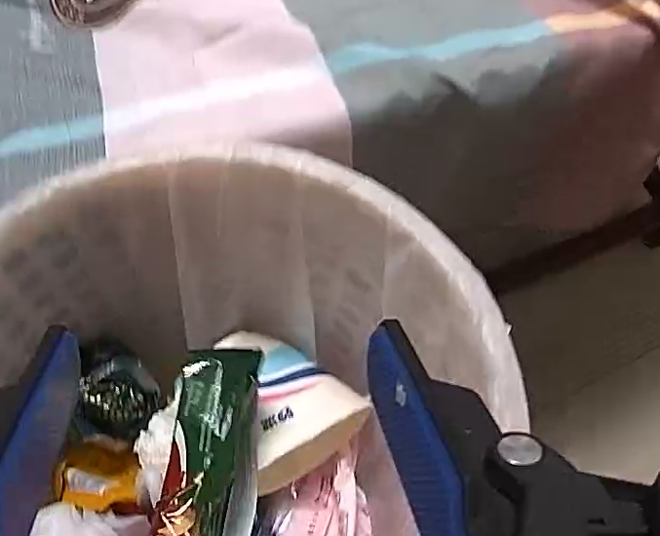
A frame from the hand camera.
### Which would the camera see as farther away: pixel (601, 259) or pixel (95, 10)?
Pixel (601, 259), by depth.

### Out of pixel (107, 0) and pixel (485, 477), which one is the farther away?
It's pixel (107, 0).

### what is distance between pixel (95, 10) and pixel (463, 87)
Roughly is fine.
Roughly 25 centimeters.

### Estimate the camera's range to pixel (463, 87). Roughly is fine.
I'd say 33 centimeters.

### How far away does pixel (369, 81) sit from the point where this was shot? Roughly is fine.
About 32 centimeters from the camera.

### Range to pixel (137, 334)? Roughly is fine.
Roughly 35 centimeters.

